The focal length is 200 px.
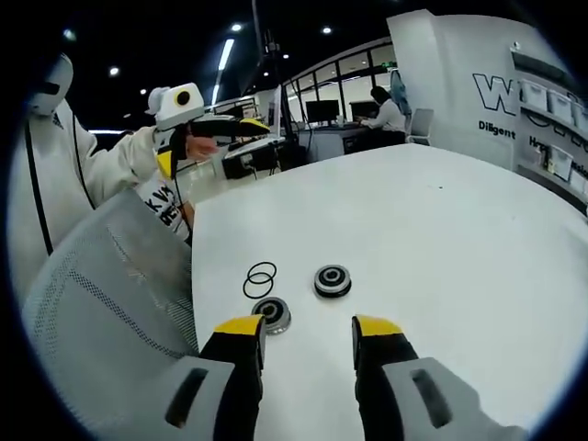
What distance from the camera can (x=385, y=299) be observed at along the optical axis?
0.194 meters

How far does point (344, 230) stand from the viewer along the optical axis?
325 mm

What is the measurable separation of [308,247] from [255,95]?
19.166 feet

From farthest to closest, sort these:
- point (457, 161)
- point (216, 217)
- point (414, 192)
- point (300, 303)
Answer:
point (457, 161) > point (216, 217) > point (414, 192) > point (300, 303)

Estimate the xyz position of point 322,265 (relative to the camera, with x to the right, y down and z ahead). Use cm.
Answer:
(2.5, 5.5, 26.1)

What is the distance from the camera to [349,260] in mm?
261

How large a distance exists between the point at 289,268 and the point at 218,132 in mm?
232

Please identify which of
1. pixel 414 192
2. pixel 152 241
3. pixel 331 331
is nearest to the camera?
pixel 331 331

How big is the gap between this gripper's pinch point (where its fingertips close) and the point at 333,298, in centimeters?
9.3

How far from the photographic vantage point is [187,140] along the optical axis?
0.264 meters

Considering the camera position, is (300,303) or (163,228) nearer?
(300,303)

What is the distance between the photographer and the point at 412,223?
1.003 feet

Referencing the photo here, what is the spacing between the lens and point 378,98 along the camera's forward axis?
175.8 cm

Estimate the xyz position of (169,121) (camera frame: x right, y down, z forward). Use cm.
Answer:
(-19.8, -15.2, 20.4)

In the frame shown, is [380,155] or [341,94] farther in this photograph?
[341,94]

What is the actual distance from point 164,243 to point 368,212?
1.283ft

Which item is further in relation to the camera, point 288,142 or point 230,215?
point 288,142

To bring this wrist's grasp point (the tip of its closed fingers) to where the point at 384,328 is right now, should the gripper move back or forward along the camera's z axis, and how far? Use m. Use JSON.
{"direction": "back", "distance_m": 0.048}

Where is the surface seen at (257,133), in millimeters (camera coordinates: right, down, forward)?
(-66, -130, 249)

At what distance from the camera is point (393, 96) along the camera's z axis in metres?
1.788

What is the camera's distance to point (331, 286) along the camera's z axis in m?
0.206

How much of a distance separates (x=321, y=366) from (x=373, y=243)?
194 mm

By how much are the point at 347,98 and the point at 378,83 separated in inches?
36.28

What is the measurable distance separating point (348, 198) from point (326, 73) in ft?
15.741

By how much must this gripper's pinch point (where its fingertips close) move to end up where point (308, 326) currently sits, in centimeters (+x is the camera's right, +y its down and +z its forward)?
(0.0, 4.4, 5.9)

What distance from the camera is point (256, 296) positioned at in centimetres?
23.2

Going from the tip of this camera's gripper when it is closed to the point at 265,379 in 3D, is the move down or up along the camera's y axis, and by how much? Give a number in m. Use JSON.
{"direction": "down", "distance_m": 0.082}
